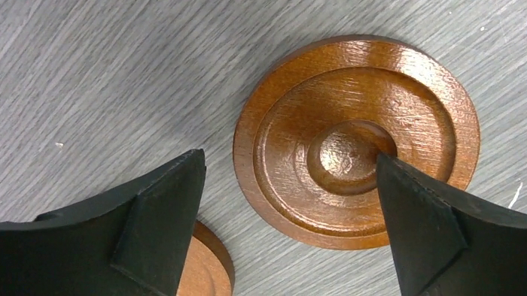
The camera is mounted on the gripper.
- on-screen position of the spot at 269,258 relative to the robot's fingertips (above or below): below
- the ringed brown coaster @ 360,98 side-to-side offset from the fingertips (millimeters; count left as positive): -30
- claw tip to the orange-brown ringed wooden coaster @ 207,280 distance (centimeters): 9.7
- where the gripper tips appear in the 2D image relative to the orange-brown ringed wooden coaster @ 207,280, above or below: above
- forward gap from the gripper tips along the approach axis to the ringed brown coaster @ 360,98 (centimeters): 1.2
